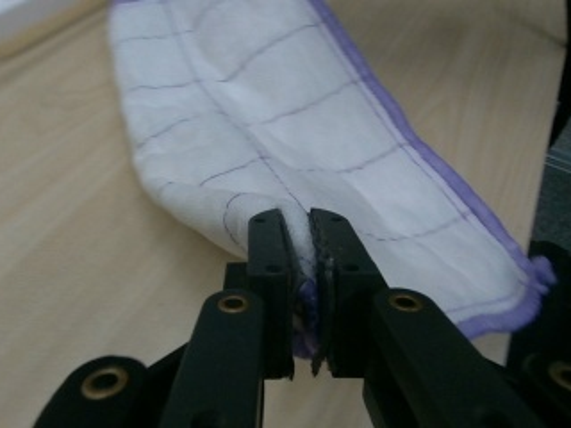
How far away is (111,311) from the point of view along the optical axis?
5.78 inches

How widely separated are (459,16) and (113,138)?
0.280m

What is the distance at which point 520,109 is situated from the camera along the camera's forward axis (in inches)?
9.80

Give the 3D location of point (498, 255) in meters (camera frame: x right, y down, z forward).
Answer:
(0.093, 0.018, 0.175)

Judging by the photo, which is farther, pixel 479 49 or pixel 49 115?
pixel 479 49

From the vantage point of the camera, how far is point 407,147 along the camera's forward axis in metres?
0.204

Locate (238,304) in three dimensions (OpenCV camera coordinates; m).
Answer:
(-0.009, 0.017, 0.072)

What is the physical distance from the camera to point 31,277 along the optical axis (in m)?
0.151

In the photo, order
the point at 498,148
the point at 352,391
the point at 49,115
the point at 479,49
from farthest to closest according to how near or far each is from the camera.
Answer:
the point at 479,49
the point at 498,148
the point at 49,115
the point at 352,391

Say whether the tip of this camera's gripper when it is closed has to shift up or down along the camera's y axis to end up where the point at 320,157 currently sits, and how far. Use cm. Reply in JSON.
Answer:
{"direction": "up", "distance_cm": 3.5}

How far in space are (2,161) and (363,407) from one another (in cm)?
19.8

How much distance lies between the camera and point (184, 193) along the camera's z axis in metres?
0.160

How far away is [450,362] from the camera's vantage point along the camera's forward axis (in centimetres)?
5.8

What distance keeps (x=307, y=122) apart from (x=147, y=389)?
170 millimetres

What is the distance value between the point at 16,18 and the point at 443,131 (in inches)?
10.38

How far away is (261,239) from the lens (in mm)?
94

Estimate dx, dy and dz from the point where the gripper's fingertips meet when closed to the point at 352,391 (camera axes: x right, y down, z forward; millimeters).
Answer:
(21, 56, 26)

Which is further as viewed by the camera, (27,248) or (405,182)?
(405,182)

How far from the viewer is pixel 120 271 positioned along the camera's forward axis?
15.7 cm

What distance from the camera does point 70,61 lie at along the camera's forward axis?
0.234 m

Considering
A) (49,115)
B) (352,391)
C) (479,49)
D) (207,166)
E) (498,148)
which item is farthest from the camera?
(479,49)

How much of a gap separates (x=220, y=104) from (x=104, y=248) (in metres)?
0.098

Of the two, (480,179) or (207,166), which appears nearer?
(207,166)

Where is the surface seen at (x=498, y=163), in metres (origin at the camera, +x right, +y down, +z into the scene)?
(0.117, -0.028, 0.218)

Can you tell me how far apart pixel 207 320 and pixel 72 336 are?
103 mm

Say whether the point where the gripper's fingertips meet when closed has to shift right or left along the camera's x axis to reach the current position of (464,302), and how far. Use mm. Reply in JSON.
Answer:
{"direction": "right", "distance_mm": 67}

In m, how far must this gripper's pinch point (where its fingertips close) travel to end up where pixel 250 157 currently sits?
0.077
